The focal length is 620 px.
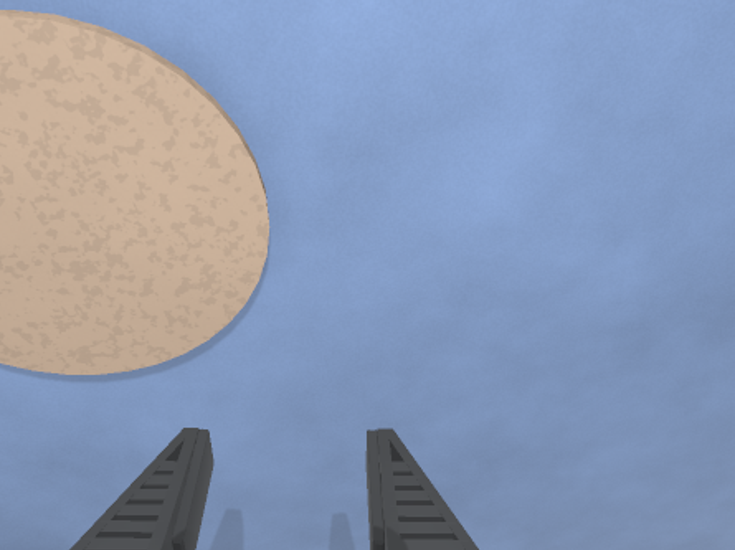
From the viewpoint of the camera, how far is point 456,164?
164 mm

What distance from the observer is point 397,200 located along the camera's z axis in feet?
0.551

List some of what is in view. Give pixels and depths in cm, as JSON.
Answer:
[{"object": "coaster", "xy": [42, 192], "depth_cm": 14.4}]

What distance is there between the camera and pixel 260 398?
0.685 feet

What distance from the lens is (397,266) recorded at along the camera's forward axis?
18.2cm

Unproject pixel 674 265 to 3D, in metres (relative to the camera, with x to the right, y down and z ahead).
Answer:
(0.095, -0.003, 0.201)

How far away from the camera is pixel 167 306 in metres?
0.172

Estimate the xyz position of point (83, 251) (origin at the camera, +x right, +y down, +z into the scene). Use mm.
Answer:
(-73, -6, 156)

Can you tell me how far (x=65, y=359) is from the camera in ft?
0.584

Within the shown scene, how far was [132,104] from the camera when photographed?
13.5 centimetres

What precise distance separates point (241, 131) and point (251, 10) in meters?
0.028

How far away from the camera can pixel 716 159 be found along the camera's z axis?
0.582 ft
